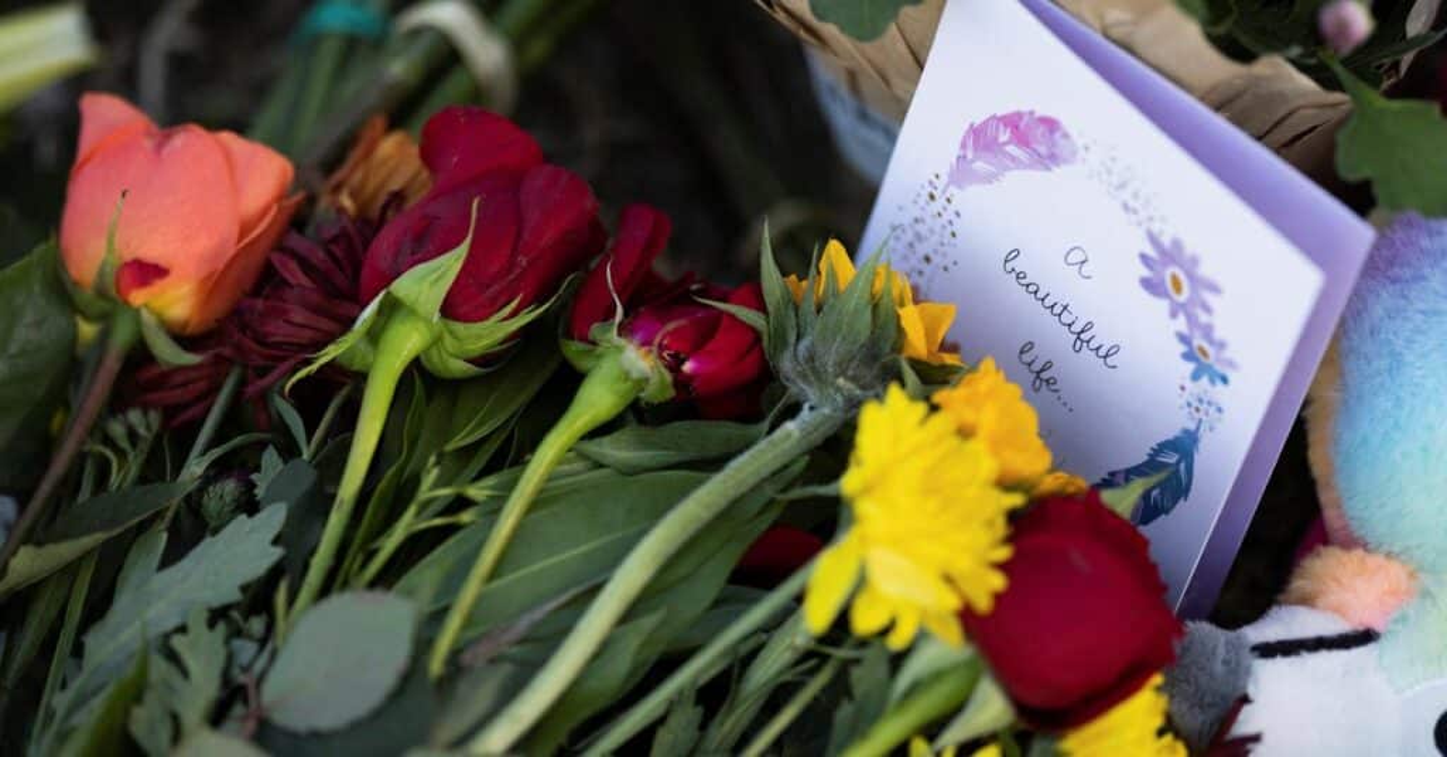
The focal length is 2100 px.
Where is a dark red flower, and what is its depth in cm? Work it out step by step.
Pixel: (269, 325)
Endpoints: (163, 411), (373, 235)
Span in pixels = sqrt((373 - 163)**2 + (411 - 235)**2) = 274 px
Real span ~ 8.4 cm
Depth = focal length * real span / span in pixels = 2100 * 8.4 / 274 = 64.4 cm
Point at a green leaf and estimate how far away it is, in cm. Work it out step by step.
Pixel: (550, 544)
Endpoints: (420, 602), (707, 475)
Span in pixels = sqrt((707 - 420)**2 + (602 - 475)**2) = 314 px
Real span ~ 8.6 cm
Depth = focal length * real span / span in pixels = 2100 * 8.6 / 314 = 57.5 cm
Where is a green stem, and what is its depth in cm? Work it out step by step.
Pixel: (546, 458)
Endpoints: (427, 668), (623, 353)
Span in pixels = sqrt((623 - 427)**2 + (668 - 353)**2) = 371 px
Real span ~ 10.4 cm
Depth = focal length * real span / span in pixels = 2100 * 10.4 / 371 = 58.9 cm
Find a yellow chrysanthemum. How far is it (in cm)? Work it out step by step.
Pixel: (914, 527)
Endpoints: (889, 646), (936, 414)
Span in pixels = sqrt((936 - 889)**2 + (646 - 414)**2) = 237 px
Real span ~ 5.7 cm
Depth = focal length * real span / span in pixels = 2100 * 5.7 / 237 = 50.5 cm
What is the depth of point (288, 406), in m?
0.63
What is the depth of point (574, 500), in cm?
58.3
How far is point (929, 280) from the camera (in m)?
0.65
